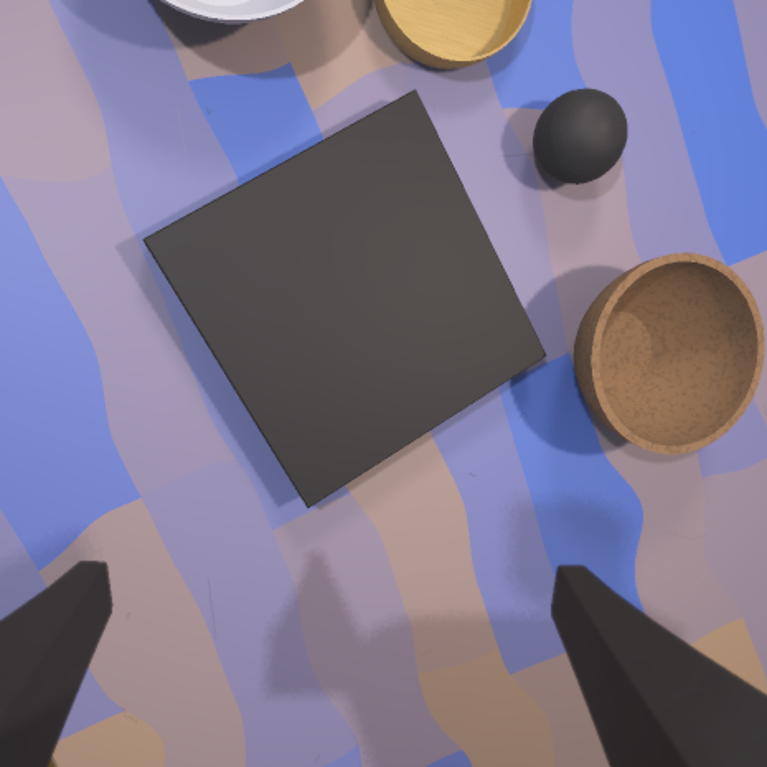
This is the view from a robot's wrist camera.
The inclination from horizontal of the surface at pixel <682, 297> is 62°.
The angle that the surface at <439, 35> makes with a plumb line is 90°.
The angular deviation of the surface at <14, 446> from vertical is 90°.
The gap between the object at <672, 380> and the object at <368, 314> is 1.3 cm.
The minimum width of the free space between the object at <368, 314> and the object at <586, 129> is 4.2 cm.
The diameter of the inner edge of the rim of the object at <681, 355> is 8.7 cm.
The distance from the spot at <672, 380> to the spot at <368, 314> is 17.4 cm.
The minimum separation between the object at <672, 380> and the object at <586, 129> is 4.6 cm.
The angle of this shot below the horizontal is 72°.
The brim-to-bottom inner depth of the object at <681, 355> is 4.7 cm.
